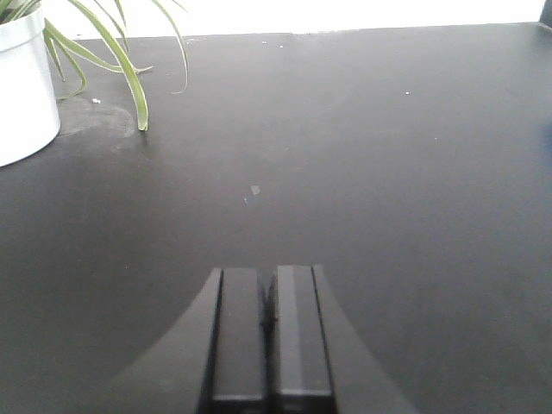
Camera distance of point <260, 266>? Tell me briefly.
Point <260, 266> is at a depth of 30.4 centimeters.
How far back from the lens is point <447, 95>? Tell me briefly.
From the lens, point <447, 95> is about 52.2 centimeters away.
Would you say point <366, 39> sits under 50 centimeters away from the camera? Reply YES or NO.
NO.
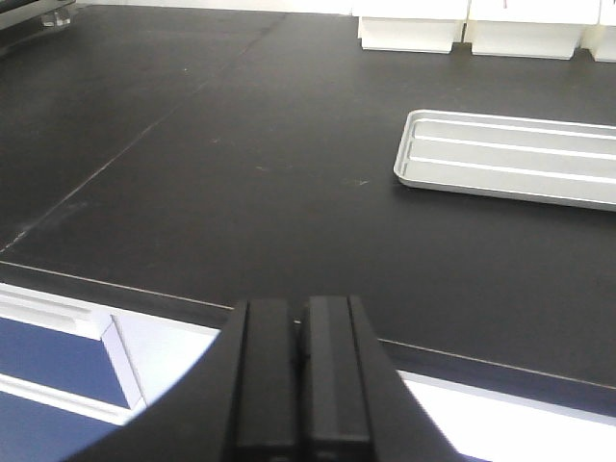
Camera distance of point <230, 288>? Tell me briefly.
Point <230, 288> is at a depth of 31.5 centimeters.
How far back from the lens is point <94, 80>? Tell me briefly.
From the lens, point <94, 80> is about 64.2 centimeters away.
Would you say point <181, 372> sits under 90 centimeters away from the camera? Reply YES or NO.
YES.
